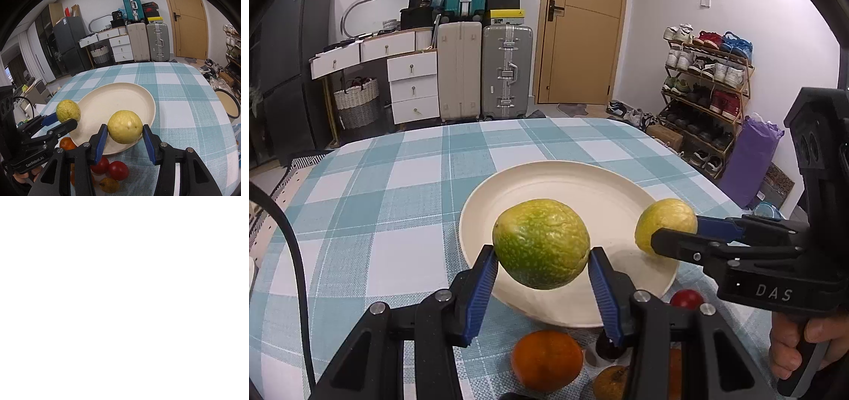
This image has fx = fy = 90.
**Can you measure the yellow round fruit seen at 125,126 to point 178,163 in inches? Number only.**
4.3

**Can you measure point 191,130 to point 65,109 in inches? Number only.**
9.1

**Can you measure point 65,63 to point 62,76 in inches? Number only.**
22.8

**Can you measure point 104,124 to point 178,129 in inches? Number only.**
5.3

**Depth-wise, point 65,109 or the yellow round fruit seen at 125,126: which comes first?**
yellow round fruit seen at 125,126

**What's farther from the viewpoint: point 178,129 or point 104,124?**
point 178,129

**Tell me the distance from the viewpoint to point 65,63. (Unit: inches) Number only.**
69.0

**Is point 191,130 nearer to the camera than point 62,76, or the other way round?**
point 191,130

